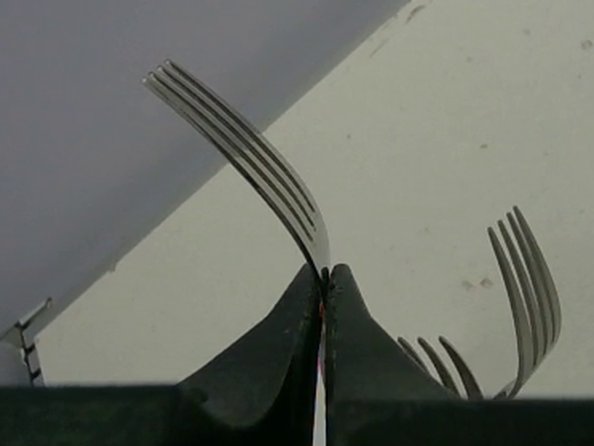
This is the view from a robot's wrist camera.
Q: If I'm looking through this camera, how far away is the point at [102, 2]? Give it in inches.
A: About 17.8 in.
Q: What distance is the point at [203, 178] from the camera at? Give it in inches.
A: About 21.5 in.
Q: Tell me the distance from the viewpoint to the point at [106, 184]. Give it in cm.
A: About 54.4 cm.
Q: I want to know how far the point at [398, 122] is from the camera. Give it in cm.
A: About 45.2 cm.
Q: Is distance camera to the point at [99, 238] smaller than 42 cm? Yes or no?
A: No.
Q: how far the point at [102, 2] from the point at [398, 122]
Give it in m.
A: About 0.228 m.
